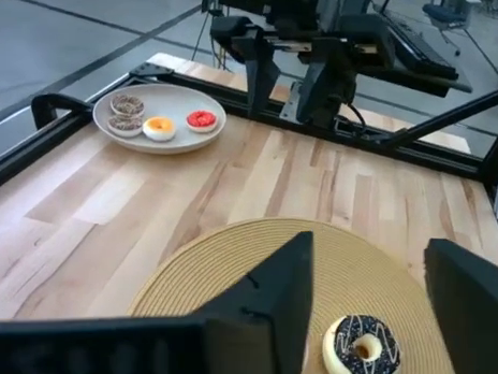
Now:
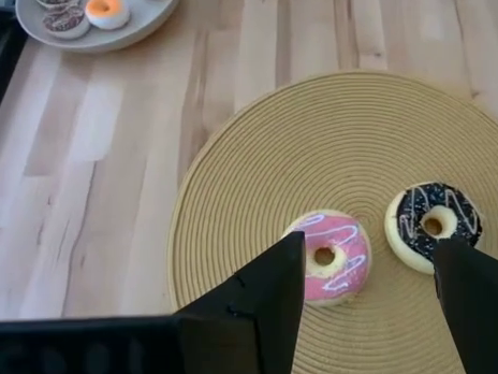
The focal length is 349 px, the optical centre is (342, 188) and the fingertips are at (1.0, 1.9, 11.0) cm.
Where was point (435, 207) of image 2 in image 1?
[366, 335]
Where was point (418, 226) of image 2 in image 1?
[350, 345]
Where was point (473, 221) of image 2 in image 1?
[394, 353]
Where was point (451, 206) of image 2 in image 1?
[379, 337]
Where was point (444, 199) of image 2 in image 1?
[375, 330]
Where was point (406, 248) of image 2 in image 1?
[337, 361]
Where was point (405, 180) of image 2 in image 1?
[346, 310]
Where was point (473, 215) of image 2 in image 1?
[395, 348]
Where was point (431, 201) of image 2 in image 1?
[365, 329]
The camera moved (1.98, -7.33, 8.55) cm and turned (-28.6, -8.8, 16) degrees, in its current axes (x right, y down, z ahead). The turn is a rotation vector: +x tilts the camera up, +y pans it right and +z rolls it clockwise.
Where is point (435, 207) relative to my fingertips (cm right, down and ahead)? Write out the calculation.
Same point in image 1: (366, 335)
Lens distortion: small
With the camera's turn undone = (366, 335) rotated by (28.6, 8.8, -16) degrees = (432, 137)
Shift in y = 137 − 207 = -70 px
Pixels from centre = 137 − 188 = -51 px
Depth = (focal length × move down − pixels from centre × move ahead) ÷ shift = (349 × (-7.33) − (-51) × 8.55) ÷ (-70) = (-2558.17 − (-436.05)) ÷ (-70) = -2122.12 ÷ (-70) = 30.3 cm
Right of the camera = (x − centre x) × depth ÷ focal length = (435 − 342) × 30.3 ÷ 349 = 8.1 cm
Down from the camera = (y − centre y) × depth ÷ focal length = (207 − 188) × 30.3 ÷ 349 = 1.6 cm
Offset = (right, down, depth) − fingertips = (8.1, 1.6, 30.3) − (1.0, 1.9, 11.0) = (7.1, -0.3, 19.3) cm
Between the fingers? no
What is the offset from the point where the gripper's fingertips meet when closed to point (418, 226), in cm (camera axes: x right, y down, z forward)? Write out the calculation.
Same point in image 1: (350, 345)
Lens distortion: small
With the camera's turn undone = (350, 345) rotated by (28.6, 8.8, -16) degrees = (419, 149)
Shift in y = 149 − 226 = -77 px
Pixels from centre = 149 − 188 = -39 px
Depth = (focal length × move down − pixels from centre × move ahead) ÷ shift = (349 × (-7.33) − (-39) × 8.55) ÷ (-77) = (-2558.17 − (-333.45)) ÷ (-77) = -2224.72 ÷ (-77) = 28.9 cm
Right of the camera = (x − centre x) × depth ÷ focal length = (418 − 342) × 28.9 ÷ 349 = 6.3 cm
Down from the camera = (y − centre y) × depth ÷ focal length = (226 − 188) × 28.9 ÷ 349 = 3.1 cm
Offset = (right, down, depth) − fingertips = (6.3, 3.1, 28.9) − (1.0, 1.9, 11.0) = (5.3, 1.2, 17.9) cm
Between the fingers? no
